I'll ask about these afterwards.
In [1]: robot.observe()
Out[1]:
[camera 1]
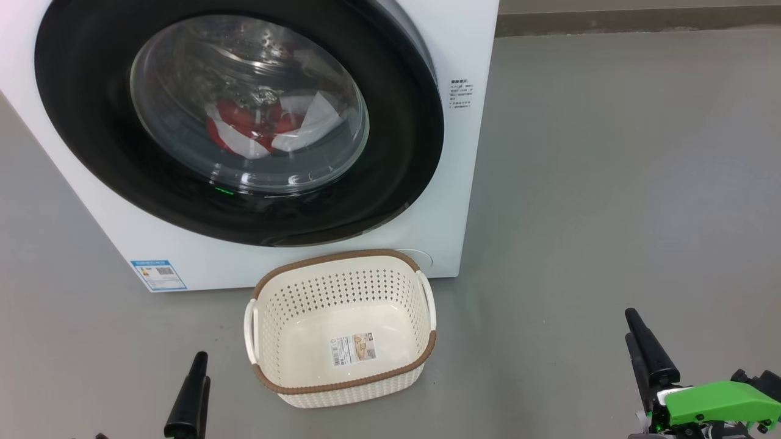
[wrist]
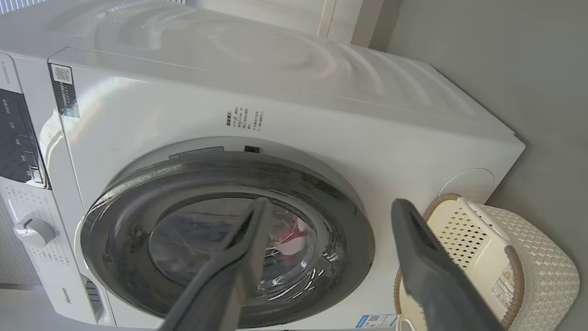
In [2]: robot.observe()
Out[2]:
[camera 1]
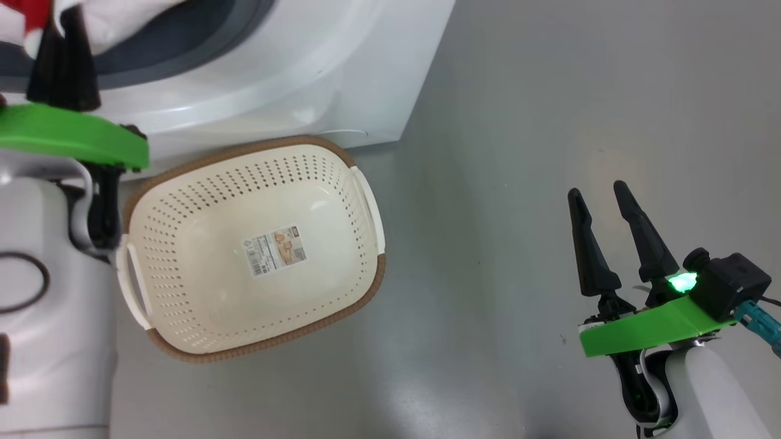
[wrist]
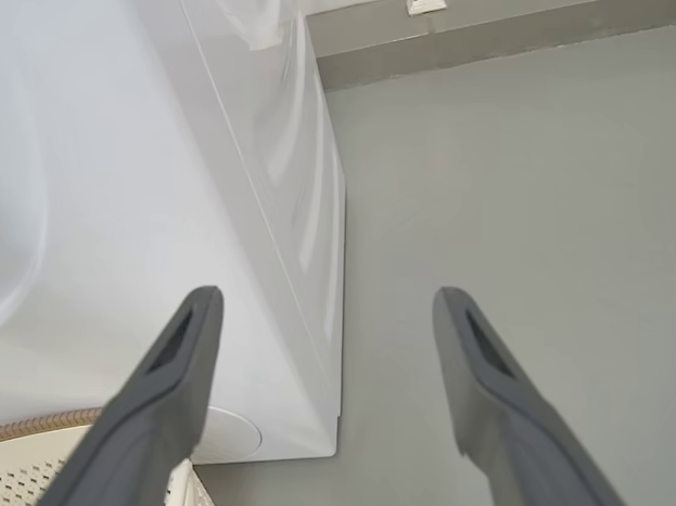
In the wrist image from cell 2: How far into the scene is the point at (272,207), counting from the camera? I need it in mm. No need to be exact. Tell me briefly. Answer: 378 mm from the camera.
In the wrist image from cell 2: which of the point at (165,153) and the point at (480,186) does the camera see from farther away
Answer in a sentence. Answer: The point at (480,186) is the more distant one.
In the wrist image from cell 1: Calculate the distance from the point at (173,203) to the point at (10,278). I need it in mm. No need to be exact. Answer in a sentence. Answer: The distance is about 1996 mm.
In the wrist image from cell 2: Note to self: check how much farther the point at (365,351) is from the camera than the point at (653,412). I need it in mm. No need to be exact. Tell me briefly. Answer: 111 mm more distance.
